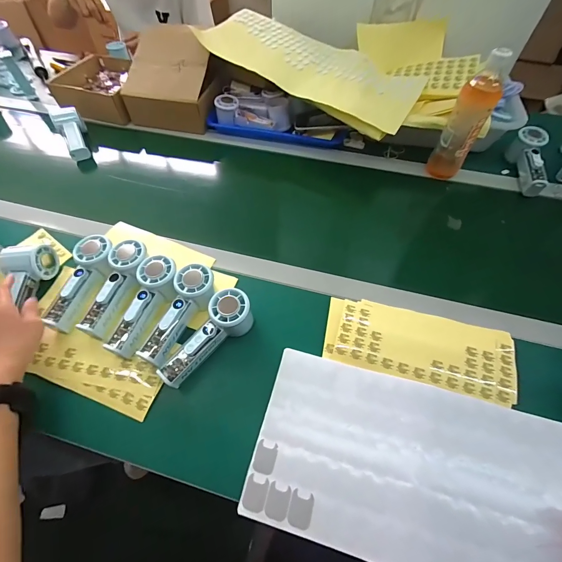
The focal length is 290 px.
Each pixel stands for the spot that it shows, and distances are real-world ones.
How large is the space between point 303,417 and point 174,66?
778 millimetres

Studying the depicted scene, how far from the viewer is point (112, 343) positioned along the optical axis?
40.2cm

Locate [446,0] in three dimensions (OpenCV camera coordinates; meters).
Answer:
(0.453, -0.770, 0.808)

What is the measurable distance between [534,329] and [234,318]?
46.6 cm

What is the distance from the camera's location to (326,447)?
14.43 inches

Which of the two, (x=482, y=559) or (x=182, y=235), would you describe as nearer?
(x=482, y=559)

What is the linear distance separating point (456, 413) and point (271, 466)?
0.241m

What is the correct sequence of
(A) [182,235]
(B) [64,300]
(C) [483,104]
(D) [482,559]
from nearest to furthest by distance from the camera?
(D) [482,559]
(B) [64,300]
(C) [483,104]
(A) [182,235]

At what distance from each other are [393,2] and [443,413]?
850 mm

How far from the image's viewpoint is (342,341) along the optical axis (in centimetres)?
43.3

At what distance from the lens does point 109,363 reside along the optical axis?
420 mm

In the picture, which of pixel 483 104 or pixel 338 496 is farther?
pixel 483 104

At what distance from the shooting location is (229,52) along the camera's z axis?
2.049 feet

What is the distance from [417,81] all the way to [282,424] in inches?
29.15

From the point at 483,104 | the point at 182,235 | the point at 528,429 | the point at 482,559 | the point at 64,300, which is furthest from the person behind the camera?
the point at 182,235

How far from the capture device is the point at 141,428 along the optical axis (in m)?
0.385

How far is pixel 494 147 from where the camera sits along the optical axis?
2.113 feet

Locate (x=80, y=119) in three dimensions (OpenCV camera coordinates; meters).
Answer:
(-0.484, -0.390, 0.711)

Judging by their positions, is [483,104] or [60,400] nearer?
[60,400]

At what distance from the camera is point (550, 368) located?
0.464m

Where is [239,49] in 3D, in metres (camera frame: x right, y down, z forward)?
(-0.089, -0.500, 0.636)

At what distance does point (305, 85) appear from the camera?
2.013ft

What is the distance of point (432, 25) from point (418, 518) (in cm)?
92.1
